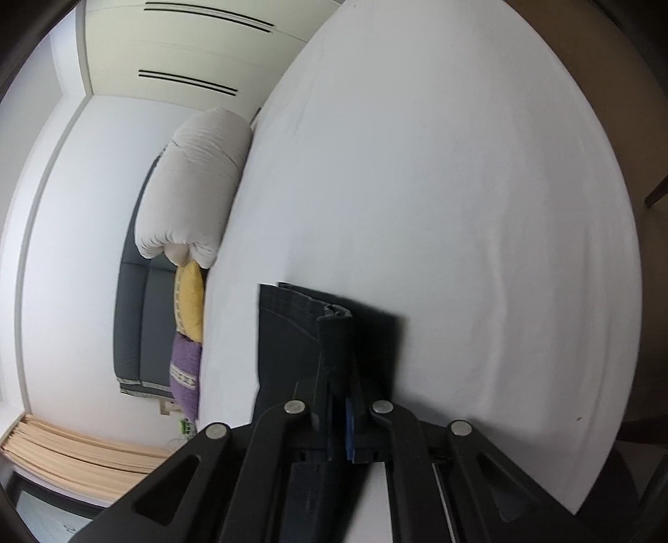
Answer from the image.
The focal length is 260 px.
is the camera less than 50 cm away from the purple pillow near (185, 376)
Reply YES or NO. NO.
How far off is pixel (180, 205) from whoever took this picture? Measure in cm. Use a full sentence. From the lens, pixel (180, 205) is about 68.3 cm away.
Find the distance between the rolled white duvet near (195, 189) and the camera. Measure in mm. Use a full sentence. From the lens, the rolled white duvet near (195, 189) is about 701 mm away.
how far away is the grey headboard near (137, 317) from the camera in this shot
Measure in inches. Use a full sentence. The distance between the lens and the grey headboard near (137, 317) is 51.9 in.
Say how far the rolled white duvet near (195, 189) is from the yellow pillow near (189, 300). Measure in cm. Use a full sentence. The Euclidean distance from the rolled white duvet near (195, 189) to the yellow pillow near (189, 300) measures 51.0 cm.
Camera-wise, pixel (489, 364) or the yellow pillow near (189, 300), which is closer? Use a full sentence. Looking at pixel (489, 364) and the yellow pillow near (189, 300), what sits nearer the lens is pixel (489, 364).
